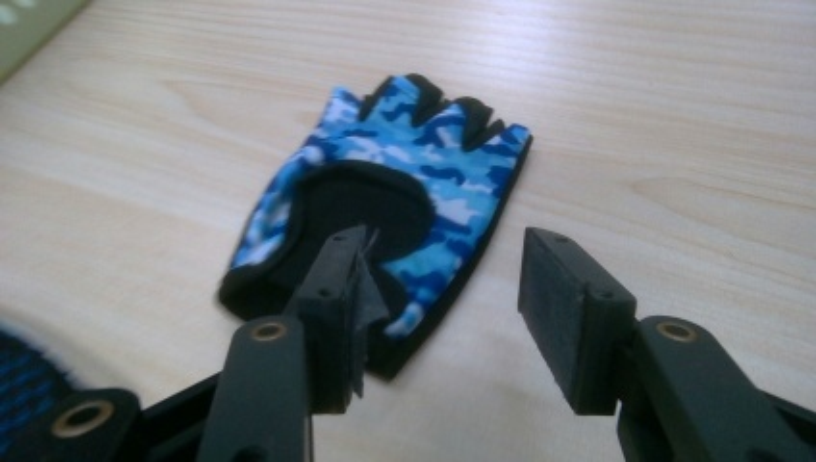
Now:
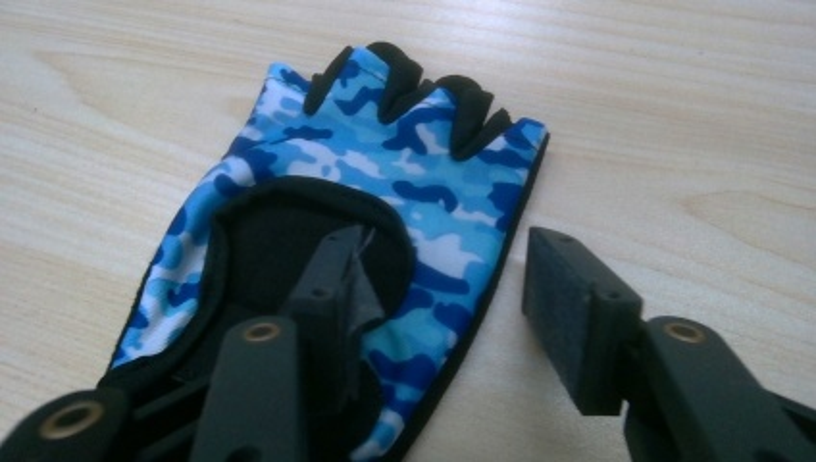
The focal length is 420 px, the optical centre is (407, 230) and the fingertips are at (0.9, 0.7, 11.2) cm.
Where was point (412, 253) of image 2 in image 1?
[432, 209]
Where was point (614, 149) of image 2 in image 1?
[582, 148]
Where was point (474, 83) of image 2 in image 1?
[480, 102]
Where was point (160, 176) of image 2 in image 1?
[252, 163]
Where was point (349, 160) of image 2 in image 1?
[389, 151]
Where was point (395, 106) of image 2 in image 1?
[423, 116]
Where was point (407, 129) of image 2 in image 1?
[430, 131]
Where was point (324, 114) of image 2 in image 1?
[372, 121]
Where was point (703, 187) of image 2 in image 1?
[647, 175]
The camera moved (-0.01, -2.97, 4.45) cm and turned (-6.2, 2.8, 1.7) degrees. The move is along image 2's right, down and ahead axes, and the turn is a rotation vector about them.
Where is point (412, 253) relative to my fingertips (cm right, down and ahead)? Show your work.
Same point in image 1: (432, 209)
Lens distortion: small
Corrected for the turn = (432, 209) rotated by (6.2, -2.8, -1.7) degrees = (410, 163)
Disparity in y = 163 - 253 = -90 px
Pixels from centre = 163 - 230 = -67 px
Depth = (focal length * move down - pixels from centre * move ahead) / disparity = (420 * (-2.97) - (-67) * 4.45) / (-90) = (-1247.4 - (-298.15)) / (-90) = -949.25 / (-90) = 10.5 cm
Right of the camera = (x - centre x) * depth / focal length = (412 - 407) * 10.5 / 420 = 0.1 cm
Down from the camera = (y - centre y) * depth / focal length = (253 - 230) * 10.5 / 420 = 0.6 cm
Offset = (right, down, depth) - fingertips = (0.1, 0.6, 10.5) - (0.9, 0.7, 11.2) = (-0.8, -0.1, -0.7) cm
Between the fingers? yes
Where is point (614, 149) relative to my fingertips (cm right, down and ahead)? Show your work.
Same point in image 1: (582, 148)
Lens distortion: small
Corrected for the turn = (582, 148) rotated by (6.2, -2.8, -1.7) degrees = (560, 97)
Disparity in x = 560 - 614 = -54 px
Pixels from centre = 560 - 407 = 153 px
Depth = (focal length * move right - pixels from centre * move ahead) / disparity = (420 * (-0.01) - 153 * 4.45) / (-54) = (-4.2 - 680.85) / (-54) = -685.05 / (-54) = 12.7 cm
Right of the camera = (x - centre x) * depth / focal length = (614 - 407) * 12.7 / 420 = 6.3 cm
Down from the camera = (y - centre y) * depth / focal length = (149 - 230) * 12.7 / 420 = -2.4 cm
Offset = (right, down, depth) - fingertips = (6.3, -2.4, 12.7) - (0.9, 0.7, 11.2) = (5.4, -3.1, 1.5) cm
Between the fingers? no
